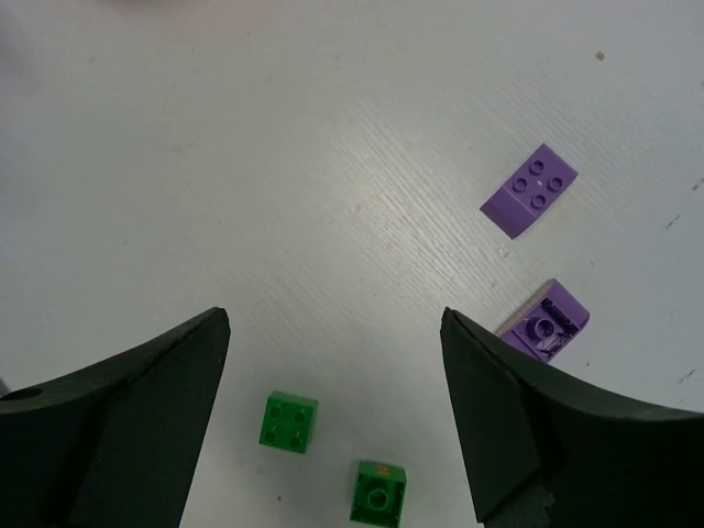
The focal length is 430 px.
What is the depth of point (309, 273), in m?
0.305
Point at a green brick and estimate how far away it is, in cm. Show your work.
Position in the image: (289, 415)
Edges: (282, 449), (294, 395)
Size in pixels = sqrt((294 - 282)**2 + (449 - 395)**2) = 55 px
Real size ~ 3.4 cm
Depth = focal length * real size / size in pixels = 430 * 3.4 / 55 = 26.6 cm
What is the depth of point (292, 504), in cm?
29.5
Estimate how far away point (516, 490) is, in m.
0.082
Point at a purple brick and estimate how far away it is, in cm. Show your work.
Position in the image: (534, 187)
Edges: (497, 225), (562, 158)
Size in pixels = sqrt((562 - 497)**2 + (225 - 158)**2) = 93 px
Real size ~ 5.9 cm
Depth = focal length * real size / size in pixels = 430 * 5.9 / 93 = 27.3 cm
